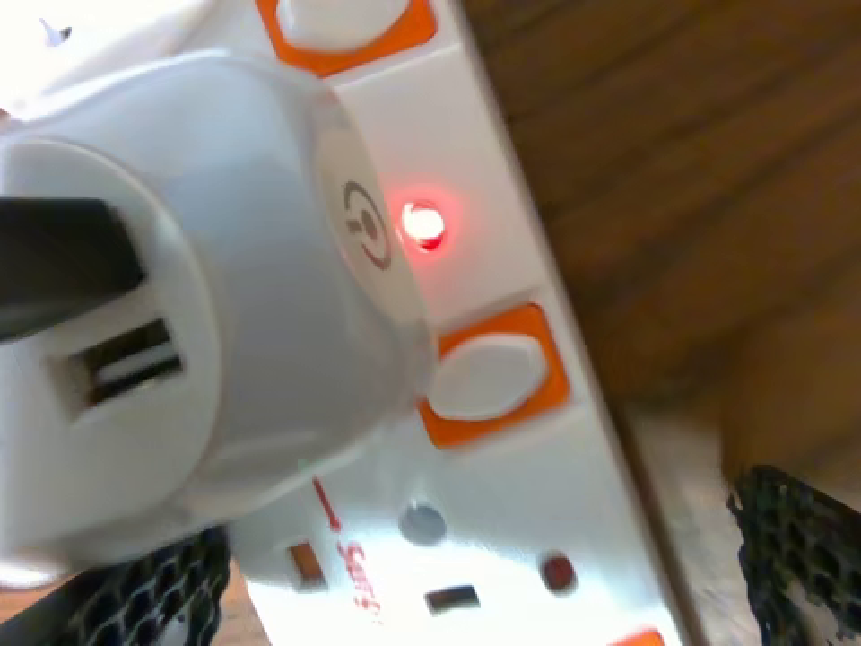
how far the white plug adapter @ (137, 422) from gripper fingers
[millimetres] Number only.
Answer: 57
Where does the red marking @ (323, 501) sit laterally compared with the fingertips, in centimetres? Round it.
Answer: 2 left
